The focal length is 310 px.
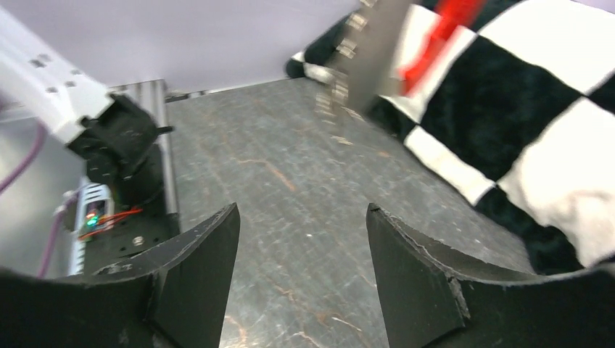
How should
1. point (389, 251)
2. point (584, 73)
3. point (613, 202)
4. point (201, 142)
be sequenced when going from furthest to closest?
point (201, 142)
point (584, 73)
point (613, 202)
point (389, 251)

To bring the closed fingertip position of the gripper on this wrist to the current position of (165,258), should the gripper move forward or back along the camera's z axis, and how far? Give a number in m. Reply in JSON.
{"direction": "back", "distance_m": 0.066}

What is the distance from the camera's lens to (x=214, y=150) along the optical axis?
0.524 m

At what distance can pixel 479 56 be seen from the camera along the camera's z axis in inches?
16.26

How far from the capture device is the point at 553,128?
1.171ft

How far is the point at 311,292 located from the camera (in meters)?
0.368

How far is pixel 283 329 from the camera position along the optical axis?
341 millimetres

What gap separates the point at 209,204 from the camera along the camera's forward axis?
44.9 cm

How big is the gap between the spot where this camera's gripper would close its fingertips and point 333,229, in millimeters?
286

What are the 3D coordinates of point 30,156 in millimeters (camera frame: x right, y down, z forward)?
(-428, -28, 484)

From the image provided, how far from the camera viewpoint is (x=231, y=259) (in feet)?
0.441

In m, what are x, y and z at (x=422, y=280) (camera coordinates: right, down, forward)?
(0.030, 0.027, 0.080)

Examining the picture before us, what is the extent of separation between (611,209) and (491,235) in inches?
5.16

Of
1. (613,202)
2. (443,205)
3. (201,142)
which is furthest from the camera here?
(201,142)

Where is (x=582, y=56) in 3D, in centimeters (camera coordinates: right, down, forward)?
(32.6, -14.0, 36.7)

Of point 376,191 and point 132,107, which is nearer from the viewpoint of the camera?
point 132,107

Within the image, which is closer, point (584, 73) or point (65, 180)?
point (584, 73)

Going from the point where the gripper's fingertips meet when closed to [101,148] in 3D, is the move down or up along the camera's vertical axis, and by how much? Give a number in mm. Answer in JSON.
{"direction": "up", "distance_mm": 46}

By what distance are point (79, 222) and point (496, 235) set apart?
568 millimetres

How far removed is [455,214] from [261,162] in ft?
0.993

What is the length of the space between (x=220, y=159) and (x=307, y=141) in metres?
0.149

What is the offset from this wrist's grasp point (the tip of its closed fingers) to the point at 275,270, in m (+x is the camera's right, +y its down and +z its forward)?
(-0.035, 0.101, 0.235)

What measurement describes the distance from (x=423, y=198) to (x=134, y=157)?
0.390 metres

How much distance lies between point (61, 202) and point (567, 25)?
2.357 feet

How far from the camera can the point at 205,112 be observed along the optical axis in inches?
23.25

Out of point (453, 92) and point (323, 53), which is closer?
point (453, 92)

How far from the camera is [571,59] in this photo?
369mm
